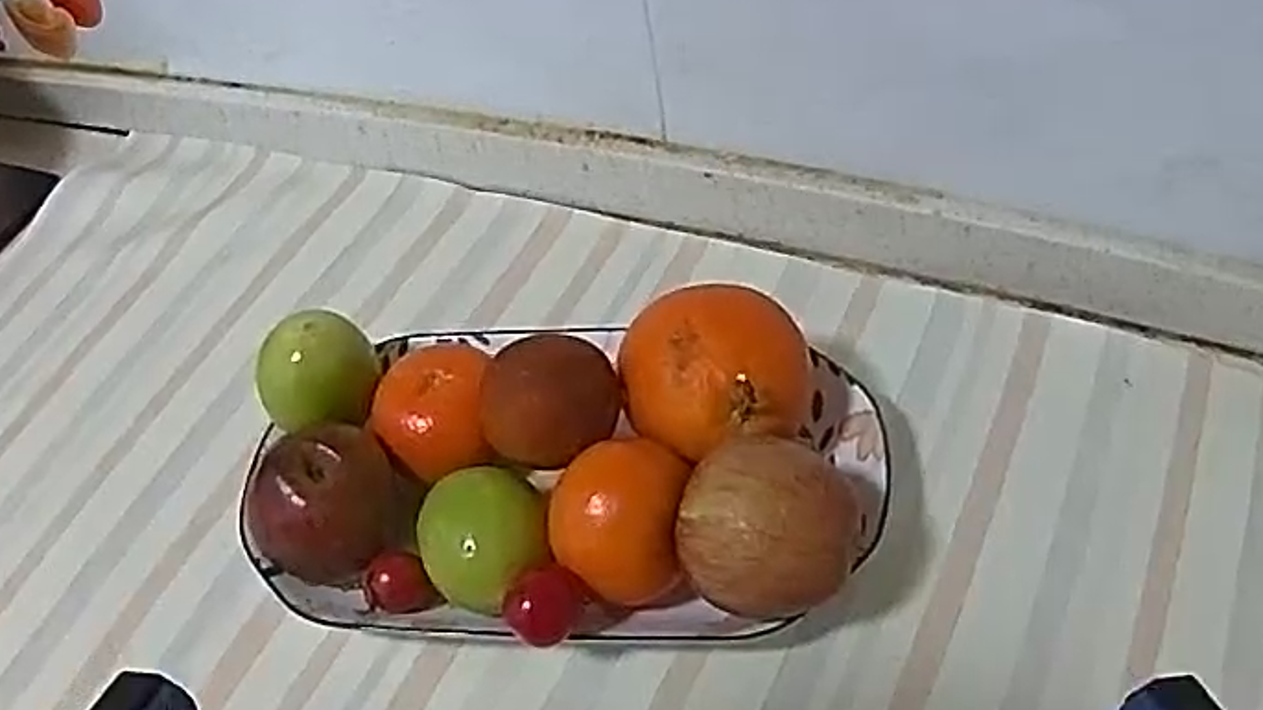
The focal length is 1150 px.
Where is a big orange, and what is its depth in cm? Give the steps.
Location: (716, 364)
Opposite edges: (625, 393), (804, 342)
Size in the image = sqrt((804 - 625)^2 + (393 - 342)^2) = 186 px
Actual size ≈ 7.1 cm
Distance = focal length * actual size / size in the image = 1150 * 7.1 / 186 = 43.9 cm
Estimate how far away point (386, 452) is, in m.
0.464
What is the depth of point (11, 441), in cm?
55.9
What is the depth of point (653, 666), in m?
0.430
